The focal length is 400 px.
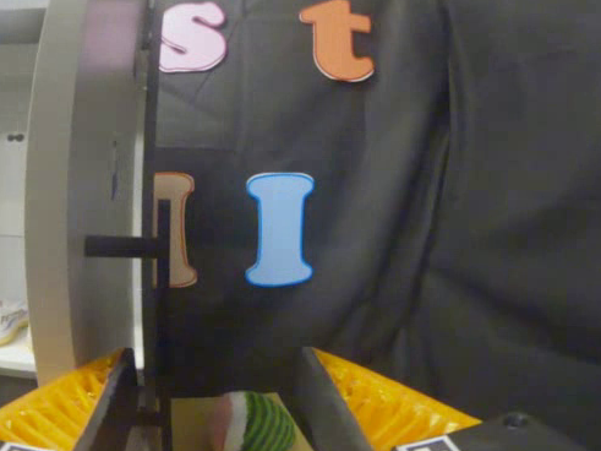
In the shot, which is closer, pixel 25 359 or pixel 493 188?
pixel 25 359

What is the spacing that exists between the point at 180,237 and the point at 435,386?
775 mm

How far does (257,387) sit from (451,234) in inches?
25.77

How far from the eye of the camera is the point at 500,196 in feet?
2.706

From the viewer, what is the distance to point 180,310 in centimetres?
90.7

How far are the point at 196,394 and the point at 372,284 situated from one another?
554 mm

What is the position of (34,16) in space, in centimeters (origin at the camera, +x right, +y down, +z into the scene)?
(-37.9, -35.5, 41.9)

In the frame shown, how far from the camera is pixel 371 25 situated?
2.957 feet

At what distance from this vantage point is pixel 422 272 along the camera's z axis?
0.998 metres

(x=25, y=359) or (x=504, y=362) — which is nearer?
(x=25, y=359)

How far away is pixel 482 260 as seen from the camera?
0.852 meters

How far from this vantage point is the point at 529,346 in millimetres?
728

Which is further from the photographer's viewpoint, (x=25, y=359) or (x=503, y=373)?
(x=503, y=373)

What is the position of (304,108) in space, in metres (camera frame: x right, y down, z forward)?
(0.015, -0.309, 0.899)

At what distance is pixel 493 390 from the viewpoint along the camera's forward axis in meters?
0.781

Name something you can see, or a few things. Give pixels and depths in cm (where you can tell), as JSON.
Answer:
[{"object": "dark bar handle", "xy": [162, 278]}, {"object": "striped ball", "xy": [255, 432], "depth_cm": 64.2}, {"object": "shoe cabinet door", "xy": [87, 144]}]

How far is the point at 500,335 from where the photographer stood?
796 millimetres

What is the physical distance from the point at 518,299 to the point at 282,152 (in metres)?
0.654
